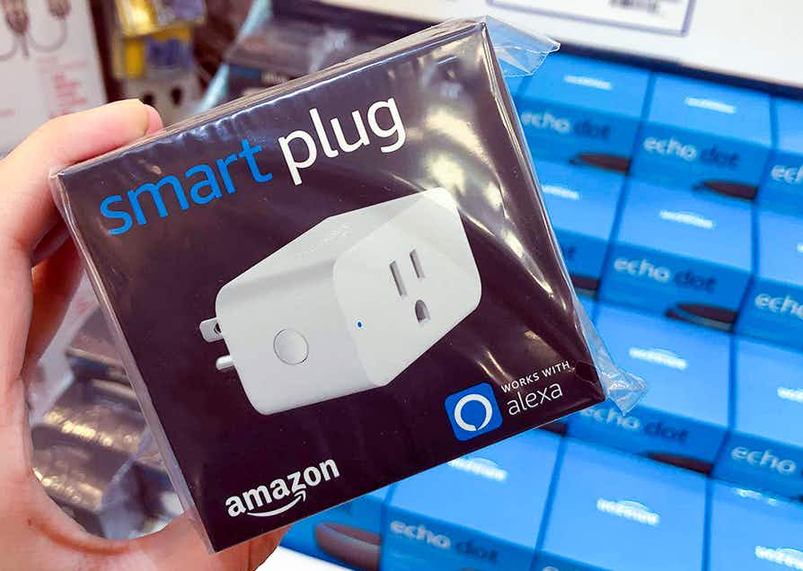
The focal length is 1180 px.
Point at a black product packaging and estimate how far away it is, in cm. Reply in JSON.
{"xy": [340, 279], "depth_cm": 24.1}
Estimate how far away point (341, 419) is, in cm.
24.7
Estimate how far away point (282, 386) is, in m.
0.246
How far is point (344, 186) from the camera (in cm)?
23.9
